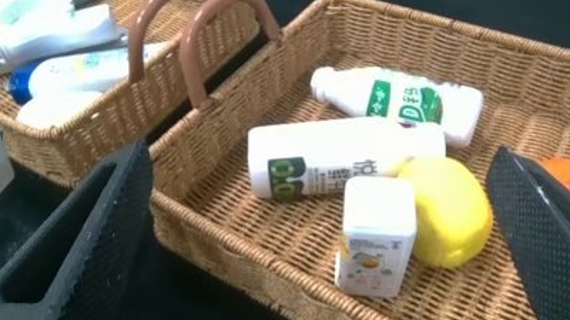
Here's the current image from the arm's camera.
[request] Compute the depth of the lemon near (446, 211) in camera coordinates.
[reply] 29.7 centimeters
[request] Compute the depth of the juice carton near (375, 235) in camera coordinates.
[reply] 26.6 centimeters
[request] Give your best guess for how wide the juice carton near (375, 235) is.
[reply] 4.1 centimeters
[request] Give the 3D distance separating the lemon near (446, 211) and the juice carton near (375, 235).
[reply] 6.2 centimeters
